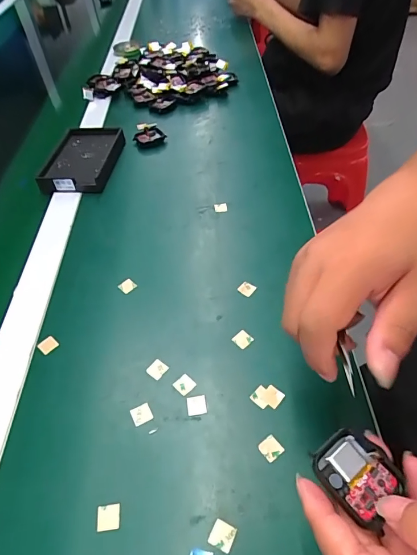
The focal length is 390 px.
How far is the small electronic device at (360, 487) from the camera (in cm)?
20.7
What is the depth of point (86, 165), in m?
0.559
